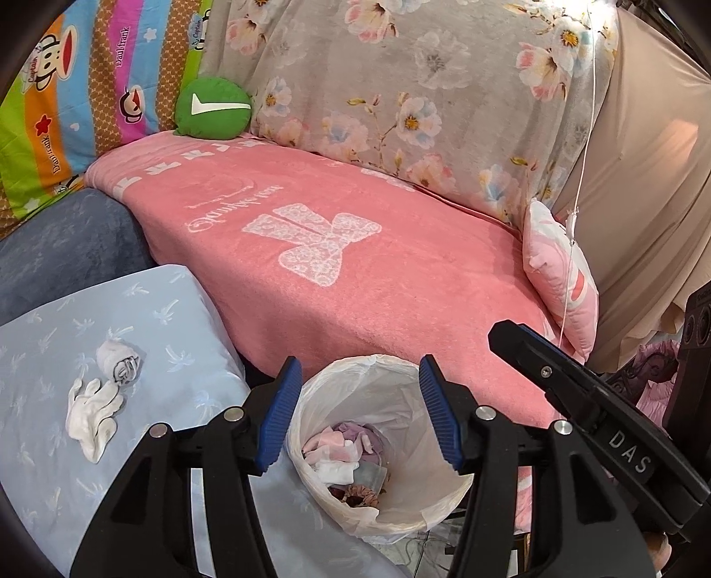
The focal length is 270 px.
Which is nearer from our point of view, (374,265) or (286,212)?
(374,265)

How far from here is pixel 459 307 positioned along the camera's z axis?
1.589ft

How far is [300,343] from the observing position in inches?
17.34

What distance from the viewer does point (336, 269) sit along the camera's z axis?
46.5 cm

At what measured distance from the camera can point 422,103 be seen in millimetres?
705

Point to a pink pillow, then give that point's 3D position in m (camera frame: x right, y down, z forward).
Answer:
[560, 285], at (0.469, -0.012, 0.521)

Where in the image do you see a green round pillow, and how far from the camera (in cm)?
(213, 107), 81.3 cm

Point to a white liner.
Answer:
[413,507]

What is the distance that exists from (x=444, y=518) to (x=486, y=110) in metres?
0.965

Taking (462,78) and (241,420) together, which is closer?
(241,420)

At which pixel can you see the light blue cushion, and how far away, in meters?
[178,311], 0.354 meters

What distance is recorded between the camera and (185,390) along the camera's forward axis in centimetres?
27.4

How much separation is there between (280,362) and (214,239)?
0.257m

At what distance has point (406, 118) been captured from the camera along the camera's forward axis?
2.490 feet

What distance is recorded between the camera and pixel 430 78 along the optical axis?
0.641 m

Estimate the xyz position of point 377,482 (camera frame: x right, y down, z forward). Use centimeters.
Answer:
(2.9, 34.3, 40.2)

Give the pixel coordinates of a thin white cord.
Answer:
(581,178)

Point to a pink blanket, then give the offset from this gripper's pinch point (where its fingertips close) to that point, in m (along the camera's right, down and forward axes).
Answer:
[356,249], offset (-0.011, -0.114, 0.400)

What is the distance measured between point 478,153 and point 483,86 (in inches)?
8.98

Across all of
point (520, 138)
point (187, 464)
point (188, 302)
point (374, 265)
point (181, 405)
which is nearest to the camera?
point (187, 464)

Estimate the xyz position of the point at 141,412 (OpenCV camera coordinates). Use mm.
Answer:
(-267, 148, 226)

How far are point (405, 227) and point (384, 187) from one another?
0.786 ft

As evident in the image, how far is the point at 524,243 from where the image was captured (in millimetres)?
628
